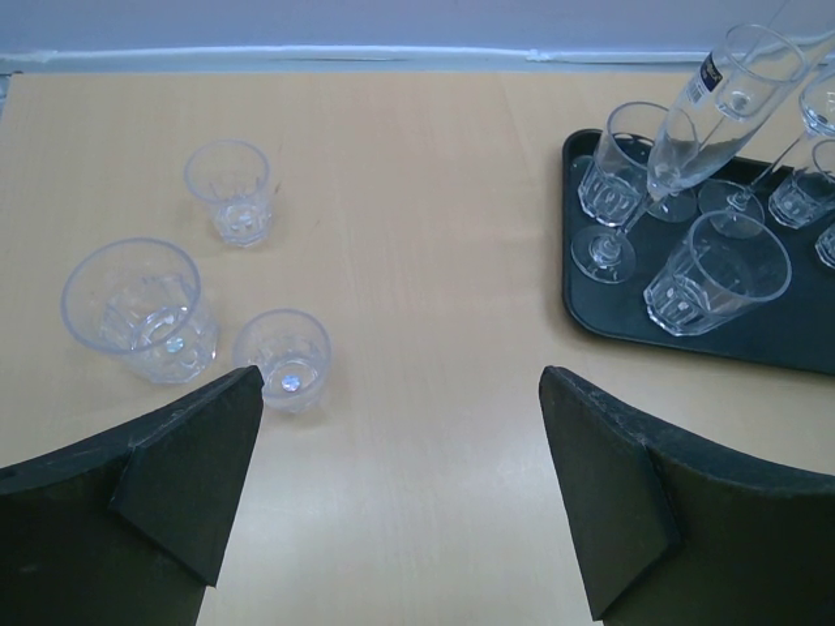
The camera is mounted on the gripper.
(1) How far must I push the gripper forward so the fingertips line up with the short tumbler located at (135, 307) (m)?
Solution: I'd say 0.182 metres.
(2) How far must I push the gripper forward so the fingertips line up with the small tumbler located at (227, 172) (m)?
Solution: I'd say 0.291 metres.
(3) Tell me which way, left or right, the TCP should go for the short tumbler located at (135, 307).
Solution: Easy: left.
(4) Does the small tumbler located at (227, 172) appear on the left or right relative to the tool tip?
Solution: Easy: left.
